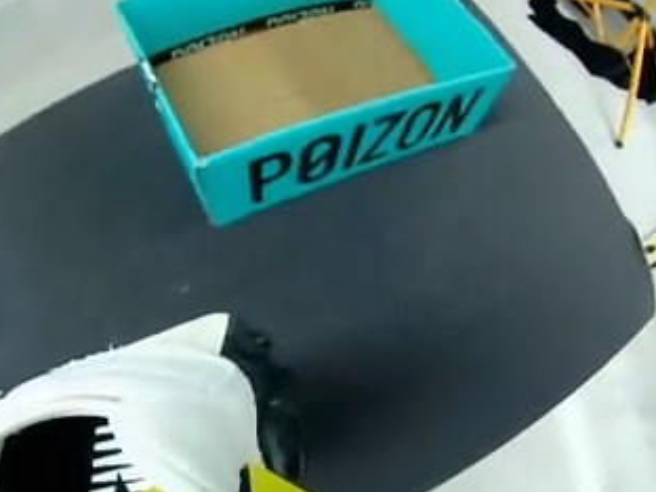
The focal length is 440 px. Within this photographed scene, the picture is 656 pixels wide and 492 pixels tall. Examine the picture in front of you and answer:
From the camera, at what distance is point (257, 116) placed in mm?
585

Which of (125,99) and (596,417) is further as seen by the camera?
(596,417)

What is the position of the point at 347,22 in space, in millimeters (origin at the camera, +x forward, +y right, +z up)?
(666, 49, 365)

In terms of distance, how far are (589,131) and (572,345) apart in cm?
159.3

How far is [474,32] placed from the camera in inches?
20.51

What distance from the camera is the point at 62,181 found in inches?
20.73

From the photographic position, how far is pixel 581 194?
64.3 centimetres

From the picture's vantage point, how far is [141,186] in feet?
1.768

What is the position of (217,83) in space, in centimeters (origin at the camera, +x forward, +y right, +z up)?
(59.6, -14.6, 23.7)

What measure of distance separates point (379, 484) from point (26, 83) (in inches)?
73.88

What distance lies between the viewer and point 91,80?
147.0cm

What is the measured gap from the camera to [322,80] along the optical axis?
62.0 centimetres

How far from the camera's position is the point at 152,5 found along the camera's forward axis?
49.0 centimetres

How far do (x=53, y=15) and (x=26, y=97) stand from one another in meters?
0.511

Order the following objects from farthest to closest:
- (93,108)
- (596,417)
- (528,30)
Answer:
1. (528,30)
2. (596,417)
3. (93,108)

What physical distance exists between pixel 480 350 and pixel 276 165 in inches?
13.21

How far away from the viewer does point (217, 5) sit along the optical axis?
0.549 meters

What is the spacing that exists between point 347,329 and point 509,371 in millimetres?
228

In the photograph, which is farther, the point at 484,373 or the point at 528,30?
the point at 528,30

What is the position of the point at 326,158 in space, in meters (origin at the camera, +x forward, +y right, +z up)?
(0.498, 0.001, 0.098)

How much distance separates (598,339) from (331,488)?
446mm

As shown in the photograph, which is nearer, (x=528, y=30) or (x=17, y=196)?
(x=17, y=196)

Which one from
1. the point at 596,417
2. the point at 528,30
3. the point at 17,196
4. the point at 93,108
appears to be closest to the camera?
the point at 17,196
